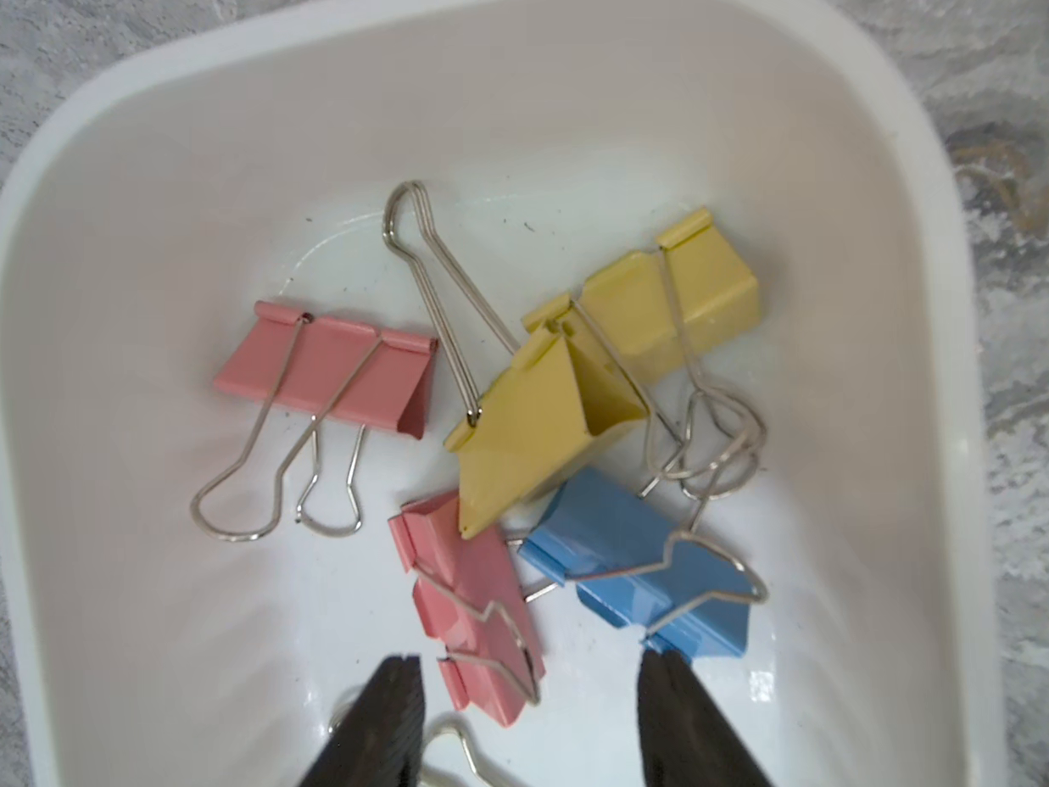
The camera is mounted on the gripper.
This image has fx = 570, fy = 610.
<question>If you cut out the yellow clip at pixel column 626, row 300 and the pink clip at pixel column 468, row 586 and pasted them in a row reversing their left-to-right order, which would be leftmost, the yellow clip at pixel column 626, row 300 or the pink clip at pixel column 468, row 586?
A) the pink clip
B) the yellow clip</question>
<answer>B) the yellow clip</answer>
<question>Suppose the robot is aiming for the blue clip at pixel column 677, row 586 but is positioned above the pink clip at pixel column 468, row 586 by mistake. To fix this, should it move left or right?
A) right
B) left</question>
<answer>A) right</answer>
